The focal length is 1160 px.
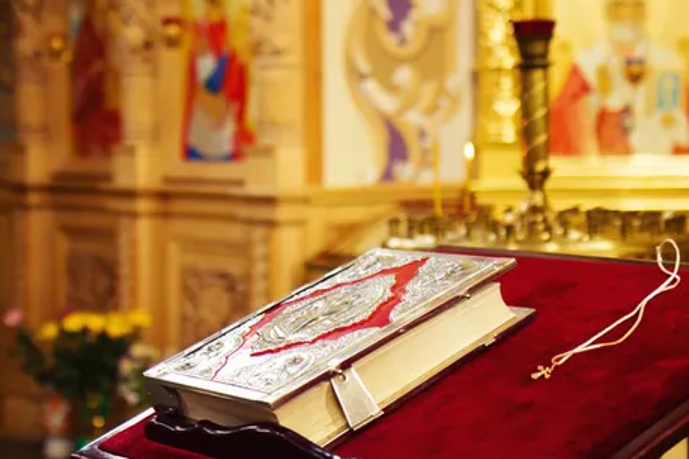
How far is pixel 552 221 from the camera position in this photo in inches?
102

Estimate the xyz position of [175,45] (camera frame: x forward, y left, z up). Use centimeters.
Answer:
(490, 71, 77)

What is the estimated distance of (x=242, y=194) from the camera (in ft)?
14.2

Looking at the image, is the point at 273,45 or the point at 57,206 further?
the point at 57,206

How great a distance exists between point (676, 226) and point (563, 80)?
5.21 feet

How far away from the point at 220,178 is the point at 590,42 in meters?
1.54

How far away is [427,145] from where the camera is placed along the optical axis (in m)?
4.57

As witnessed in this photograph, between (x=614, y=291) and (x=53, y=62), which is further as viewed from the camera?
(x=53, y=62)

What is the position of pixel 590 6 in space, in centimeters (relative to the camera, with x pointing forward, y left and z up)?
(455, -97, 87)

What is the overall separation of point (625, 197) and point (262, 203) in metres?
1.37

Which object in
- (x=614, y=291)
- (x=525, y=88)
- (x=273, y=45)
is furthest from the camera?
(x=273, y=45)

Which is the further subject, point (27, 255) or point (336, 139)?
point (27, 255)

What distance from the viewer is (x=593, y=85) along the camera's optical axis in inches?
179

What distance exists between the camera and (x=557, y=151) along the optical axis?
4570mm

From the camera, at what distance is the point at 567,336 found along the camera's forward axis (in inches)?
46.1

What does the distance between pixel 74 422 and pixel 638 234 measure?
3187 mm

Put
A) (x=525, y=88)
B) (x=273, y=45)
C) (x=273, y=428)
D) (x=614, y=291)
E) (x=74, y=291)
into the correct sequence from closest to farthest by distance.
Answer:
(x=273, y=428), (x=614, y=291), (x=525, y=88), (x=273, y=45), (x=74, y=291)

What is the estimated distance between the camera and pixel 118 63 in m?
5.15

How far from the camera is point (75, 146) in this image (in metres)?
5.56

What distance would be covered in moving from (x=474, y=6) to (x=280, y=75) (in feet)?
3.12

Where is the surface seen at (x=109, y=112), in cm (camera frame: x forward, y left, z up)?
(536, 108, 54)

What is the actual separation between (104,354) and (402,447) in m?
3.20

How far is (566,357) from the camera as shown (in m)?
1.12
